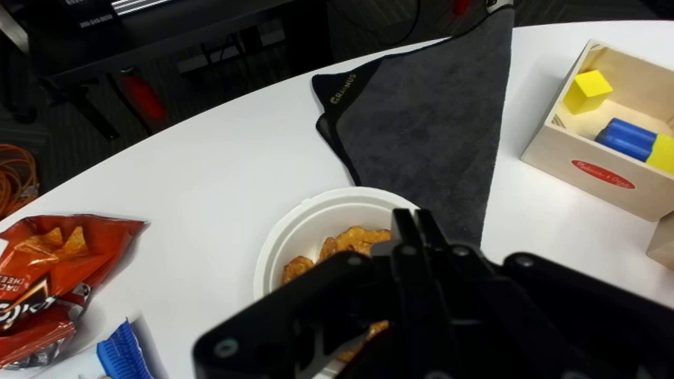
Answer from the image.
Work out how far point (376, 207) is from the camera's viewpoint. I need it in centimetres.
32.4 cm
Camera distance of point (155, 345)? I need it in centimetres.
33.0 cm
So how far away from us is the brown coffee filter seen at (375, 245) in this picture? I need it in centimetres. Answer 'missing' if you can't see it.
missing
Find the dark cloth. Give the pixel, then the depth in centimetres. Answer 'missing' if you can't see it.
(432, 116), 42.1 cm
